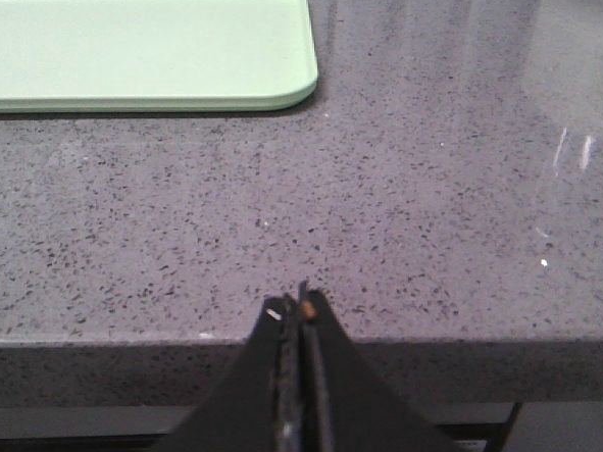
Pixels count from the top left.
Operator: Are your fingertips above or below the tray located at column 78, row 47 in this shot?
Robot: In the shot, the fingertips are below the tray located at column 78, row 47.
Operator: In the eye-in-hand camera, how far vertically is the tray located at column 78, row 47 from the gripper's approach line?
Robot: From the hand camera's perspective, the tray is offset from the gripper centerline by 4 cm up.
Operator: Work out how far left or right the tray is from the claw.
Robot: The left/right displacement of the tray relative to the tool tip is 16 cm to the left.
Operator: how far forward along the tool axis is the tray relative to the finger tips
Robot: The approach depth from the fingertips to the tray is about 30 cm.
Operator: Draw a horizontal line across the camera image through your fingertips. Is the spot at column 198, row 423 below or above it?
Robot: In the camera image, the spot at column 198, row 423 is below the fingertips.
